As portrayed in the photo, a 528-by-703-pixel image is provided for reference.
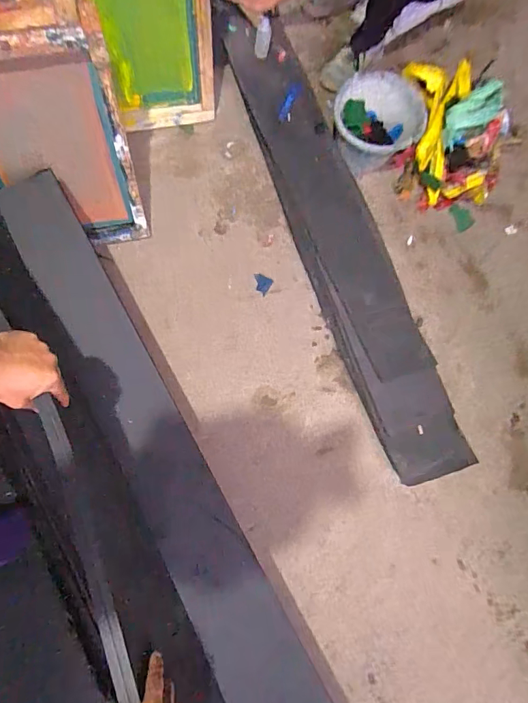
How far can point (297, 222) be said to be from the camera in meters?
1.19

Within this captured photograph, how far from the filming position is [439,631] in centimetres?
95.7

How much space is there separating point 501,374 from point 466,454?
0.825 feet

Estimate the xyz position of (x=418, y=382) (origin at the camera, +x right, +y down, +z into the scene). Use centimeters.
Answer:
(38.0, 8.0, 105.5)

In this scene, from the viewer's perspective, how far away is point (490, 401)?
1.11 m

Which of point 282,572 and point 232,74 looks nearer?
point 282,572

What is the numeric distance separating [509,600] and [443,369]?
0.57 metres

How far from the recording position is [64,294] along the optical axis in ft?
3.51

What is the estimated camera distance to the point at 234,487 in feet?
3.33

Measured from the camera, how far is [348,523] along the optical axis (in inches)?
39.71

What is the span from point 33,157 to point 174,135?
0.41 meters

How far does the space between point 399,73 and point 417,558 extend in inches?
48.26

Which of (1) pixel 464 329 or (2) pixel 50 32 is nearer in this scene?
(2) pixel 50 32

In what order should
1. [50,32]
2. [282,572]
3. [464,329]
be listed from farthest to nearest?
[464,329]
[282,572]
[50,32]

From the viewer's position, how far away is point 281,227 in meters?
1.18

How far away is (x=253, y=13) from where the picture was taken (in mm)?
1159

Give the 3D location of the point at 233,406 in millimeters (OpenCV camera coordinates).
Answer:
(-81, 144, 1046)

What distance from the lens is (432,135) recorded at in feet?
3.75

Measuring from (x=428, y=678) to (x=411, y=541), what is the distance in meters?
0.29

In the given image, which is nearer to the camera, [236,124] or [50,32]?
[50,32]

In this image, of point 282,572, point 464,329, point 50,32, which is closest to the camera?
point 50,32

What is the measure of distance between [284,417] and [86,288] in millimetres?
618

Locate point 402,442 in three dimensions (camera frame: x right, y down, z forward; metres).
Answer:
(0.333, 0.224, 1.022)
